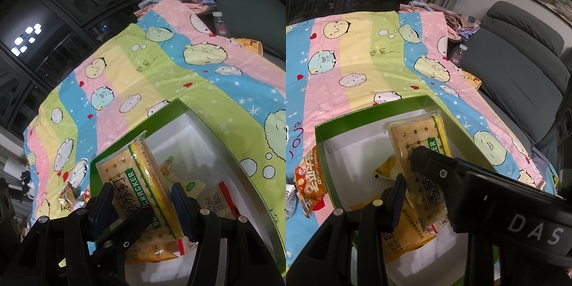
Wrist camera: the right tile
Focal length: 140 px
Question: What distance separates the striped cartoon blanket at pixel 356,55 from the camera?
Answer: 14 in

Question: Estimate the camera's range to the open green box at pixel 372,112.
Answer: 7 in

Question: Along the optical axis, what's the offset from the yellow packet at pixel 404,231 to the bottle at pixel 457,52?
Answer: 16 in

